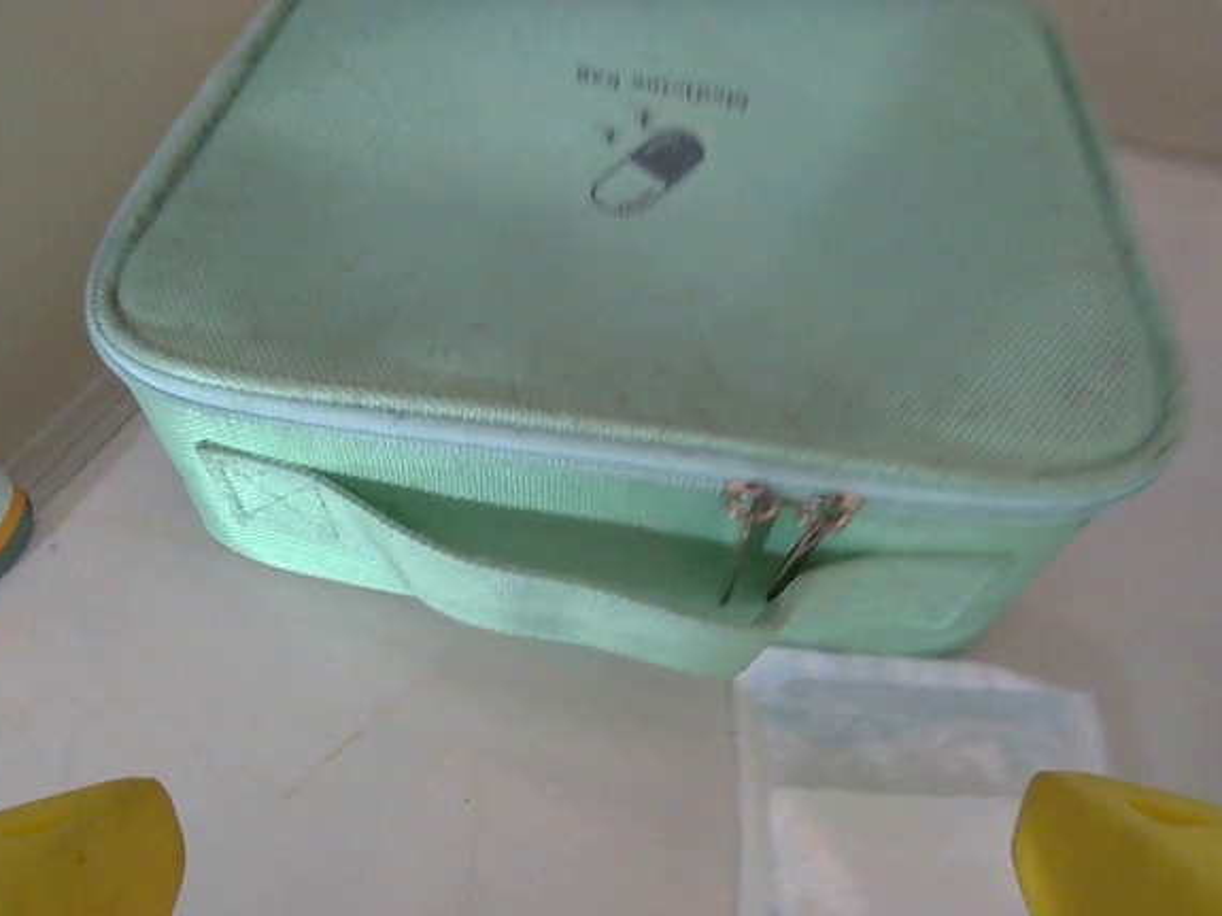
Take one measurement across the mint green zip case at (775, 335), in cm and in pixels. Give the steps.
Actual size ≈ 24.2 cm
Opposite edges: (92, 335), (1172, 335)
Size in pixels = 1172 − 92 = 1080 px
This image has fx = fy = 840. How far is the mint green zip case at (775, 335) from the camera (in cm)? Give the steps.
Depth = focal length × actual size ÷ size in pixels = 840 × 24.2 ÷ 1080 = 18.8 cm
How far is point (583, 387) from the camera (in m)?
0.177
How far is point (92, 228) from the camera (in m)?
0.316
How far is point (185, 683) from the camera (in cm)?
22.9
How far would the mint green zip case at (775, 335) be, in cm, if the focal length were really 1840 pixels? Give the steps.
Depth = focal length × actual size ÷ size in pixels = 1840 × 24.2 ÷ 1080 = 41.2 cm
